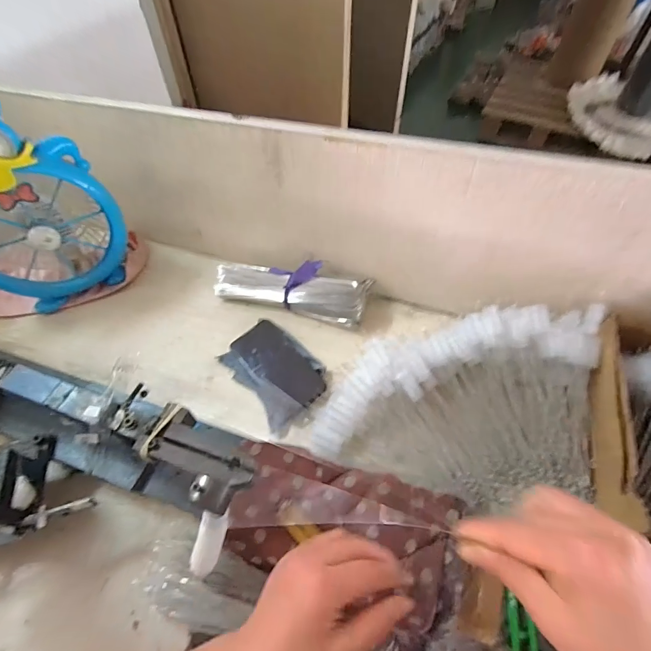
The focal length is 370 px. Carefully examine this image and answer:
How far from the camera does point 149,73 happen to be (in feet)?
3.210

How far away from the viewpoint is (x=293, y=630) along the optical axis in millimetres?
243

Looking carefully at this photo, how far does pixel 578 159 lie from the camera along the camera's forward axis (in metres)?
0.396

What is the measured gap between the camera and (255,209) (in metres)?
0.606

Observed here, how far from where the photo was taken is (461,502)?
39.2 cm

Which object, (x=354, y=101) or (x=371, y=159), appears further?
(x=354, y=101)

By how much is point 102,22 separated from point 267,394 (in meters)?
0.959

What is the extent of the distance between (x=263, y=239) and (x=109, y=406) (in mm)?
386

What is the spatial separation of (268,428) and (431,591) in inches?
10.33

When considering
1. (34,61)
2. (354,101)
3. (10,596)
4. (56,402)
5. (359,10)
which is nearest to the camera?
(56,402)

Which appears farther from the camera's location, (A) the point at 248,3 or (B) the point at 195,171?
(A) the point at 248,3

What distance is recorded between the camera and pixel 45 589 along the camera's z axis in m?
0.417

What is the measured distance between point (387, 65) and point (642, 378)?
2.197 meters

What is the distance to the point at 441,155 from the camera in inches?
17.26

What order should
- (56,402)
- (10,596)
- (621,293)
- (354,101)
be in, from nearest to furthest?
(56,402), (10,596), (621,293), (354,101)

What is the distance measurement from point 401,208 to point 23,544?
2.077 feet

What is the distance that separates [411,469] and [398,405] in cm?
8.1

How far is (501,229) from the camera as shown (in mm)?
481

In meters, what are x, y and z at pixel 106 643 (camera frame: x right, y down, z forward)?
(-0.229, 0.332, 0.382)

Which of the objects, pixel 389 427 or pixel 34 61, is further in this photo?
pixel 34 61

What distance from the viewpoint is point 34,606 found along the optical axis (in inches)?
15.99

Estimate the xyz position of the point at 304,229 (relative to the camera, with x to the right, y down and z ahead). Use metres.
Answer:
(-0.035, -0.158, 0.601)

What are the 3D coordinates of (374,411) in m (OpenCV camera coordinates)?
(0.065, 0.114, 0.484)
